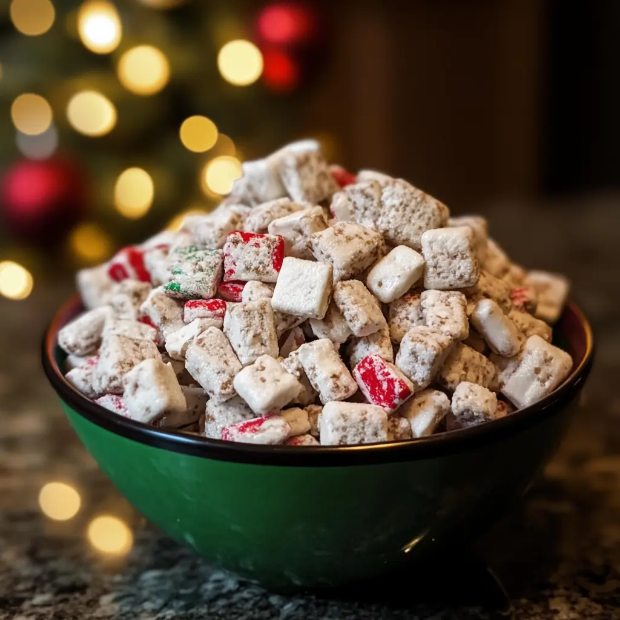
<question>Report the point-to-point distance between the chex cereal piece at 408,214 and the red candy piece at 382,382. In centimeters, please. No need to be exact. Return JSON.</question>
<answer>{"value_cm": 8}</answer>
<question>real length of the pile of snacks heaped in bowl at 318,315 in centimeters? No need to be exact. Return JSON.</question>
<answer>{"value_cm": 19}</answer>
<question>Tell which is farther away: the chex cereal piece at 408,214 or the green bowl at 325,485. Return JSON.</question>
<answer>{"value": "chex cereal piece"}</answer>
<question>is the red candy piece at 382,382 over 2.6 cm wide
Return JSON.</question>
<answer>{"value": false}</answer>
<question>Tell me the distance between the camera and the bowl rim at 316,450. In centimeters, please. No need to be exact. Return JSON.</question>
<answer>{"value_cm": 38}</answer>
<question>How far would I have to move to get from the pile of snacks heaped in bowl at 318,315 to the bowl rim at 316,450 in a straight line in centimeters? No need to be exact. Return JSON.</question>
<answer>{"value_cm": 6}</answer>
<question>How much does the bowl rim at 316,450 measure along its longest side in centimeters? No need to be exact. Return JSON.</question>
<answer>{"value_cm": 17}</answer>
